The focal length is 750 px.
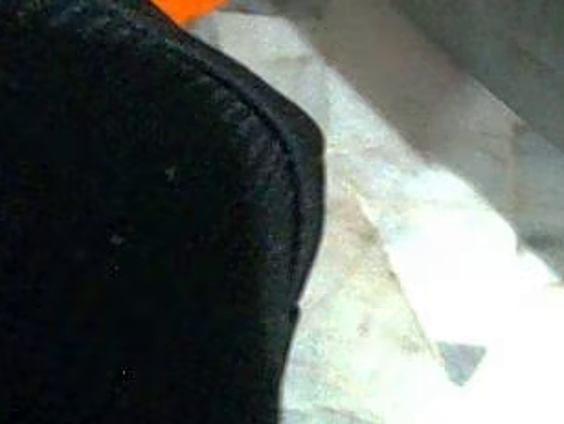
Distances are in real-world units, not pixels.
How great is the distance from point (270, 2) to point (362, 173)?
0.266m

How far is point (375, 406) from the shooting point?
71.4 centimetres

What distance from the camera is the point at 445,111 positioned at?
821 millimetres

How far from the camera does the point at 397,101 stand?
836 mm

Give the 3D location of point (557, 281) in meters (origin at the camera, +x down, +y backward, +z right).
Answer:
(0.071, -0.728, 0.274)

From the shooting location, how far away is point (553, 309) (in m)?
0.719

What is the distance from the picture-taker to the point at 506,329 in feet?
2.365

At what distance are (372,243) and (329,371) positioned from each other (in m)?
0.135

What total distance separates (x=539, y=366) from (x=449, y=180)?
8.27 inches

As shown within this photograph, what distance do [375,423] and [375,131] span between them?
30.8 centimetres

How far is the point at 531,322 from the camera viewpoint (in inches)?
28.29

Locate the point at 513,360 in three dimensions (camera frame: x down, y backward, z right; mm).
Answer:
(142, -709, 221)

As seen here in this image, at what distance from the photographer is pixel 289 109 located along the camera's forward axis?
0.419ft

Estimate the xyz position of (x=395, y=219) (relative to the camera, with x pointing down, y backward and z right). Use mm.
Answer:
(7, -782, 120)

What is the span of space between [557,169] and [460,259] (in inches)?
5.81

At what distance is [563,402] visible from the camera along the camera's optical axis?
2.253ft

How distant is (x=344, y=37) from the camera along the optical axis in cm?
88.0

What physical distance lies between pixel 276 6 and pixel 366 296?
0.386 m
